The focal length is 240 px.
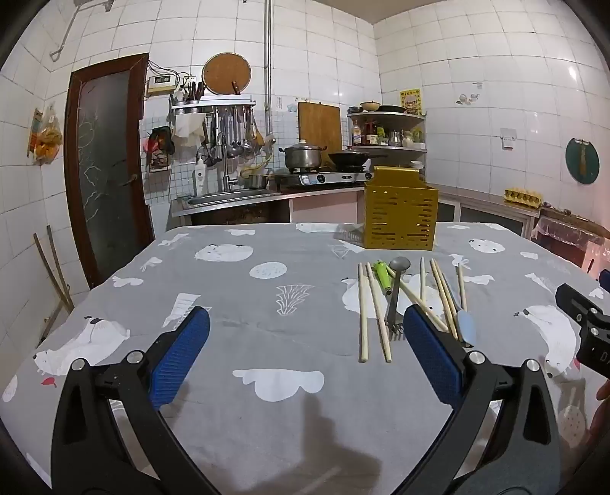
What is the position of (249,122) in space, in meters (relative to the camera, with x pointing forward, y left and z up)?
(1.502, 0.401, 0.868)

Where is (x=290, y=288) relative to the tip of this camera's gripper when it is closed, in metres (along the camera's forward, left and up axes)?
(0.204, 0.020, -0.031)

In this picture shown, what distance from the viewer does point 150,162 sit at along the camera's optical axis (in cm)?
115.8

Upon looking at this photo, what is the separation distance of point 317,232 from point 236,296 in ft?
0.958

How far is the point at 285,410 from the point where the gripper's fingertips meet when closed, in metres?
0.099

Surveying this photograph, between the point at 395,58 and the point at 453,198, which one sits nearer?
the point at 453,198

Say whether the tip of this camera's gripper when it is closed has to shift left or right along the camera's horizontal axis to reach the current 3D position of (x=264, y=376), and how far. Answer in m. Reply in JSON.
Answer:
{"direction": "left", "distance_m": 0.036}

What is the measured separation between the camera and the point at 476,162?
150.9cm

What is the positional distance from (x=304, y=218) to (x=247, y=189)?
0.446 metres

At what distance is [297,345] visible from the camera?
0.223 m

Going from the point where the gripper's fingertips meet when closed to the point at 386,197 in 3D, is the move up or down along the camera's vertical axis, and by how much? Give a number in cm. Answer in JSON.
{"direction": "up", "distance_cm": 12.3}

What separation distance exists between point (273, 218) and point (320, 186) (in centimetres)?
34.5

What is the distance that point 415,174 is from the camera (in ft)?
1.556

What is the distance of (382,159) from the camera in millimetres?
2202

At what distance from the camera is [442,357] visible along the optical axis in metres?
0.067

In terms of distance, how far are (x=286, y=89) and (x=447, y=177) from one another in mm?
1587

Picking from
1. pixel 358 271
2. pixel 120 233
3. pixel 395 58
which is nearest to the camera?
pixel 358 271

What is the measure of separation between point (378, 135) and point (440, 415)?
221.2cm

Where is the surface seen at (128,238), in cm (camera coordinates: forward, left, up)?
(133.2, 125.5, 3.3)

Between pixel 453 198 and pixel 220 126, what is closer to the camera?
pixel 453 198

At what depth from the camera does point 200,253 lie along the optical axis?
1.473 ft

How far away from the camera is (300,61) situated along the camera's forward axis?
158.2cm

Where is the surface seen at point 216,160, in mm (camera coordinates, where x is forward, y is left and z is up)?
(1434, 590, 552)

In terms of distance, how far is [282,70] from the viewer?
1535 mm

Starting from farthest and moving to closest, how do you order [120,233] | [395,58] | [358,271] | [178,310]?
[395,58] > [120,233] > [358,271] > [178,310]

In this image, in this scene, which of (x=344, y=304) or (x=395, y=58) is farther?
(x=395, y=58)

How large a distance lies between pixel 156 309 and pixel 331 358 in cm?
23.4
